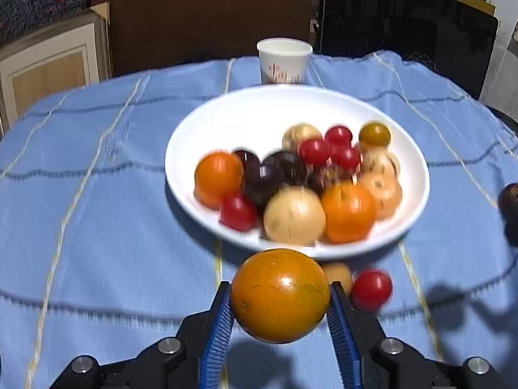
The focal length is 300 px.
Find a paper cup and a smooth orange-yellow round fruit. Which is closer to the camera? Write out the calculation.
Paper cup: at (282, 58), depth ≈ 32.6 cm
Smooth orange-yellow round fruit: at (279, 290), depth ≈ 9.8 cm
Comparison: 9.8 < 32.6
Closer to the camera: smooth orange-yellow round fruit
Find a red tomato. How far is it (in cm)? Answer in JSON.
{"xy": [373, 288], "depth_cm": 18.9}
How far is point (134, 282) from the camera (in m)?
0.206
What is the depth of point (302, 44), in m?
0.355
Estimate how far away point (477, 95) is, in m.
1.266
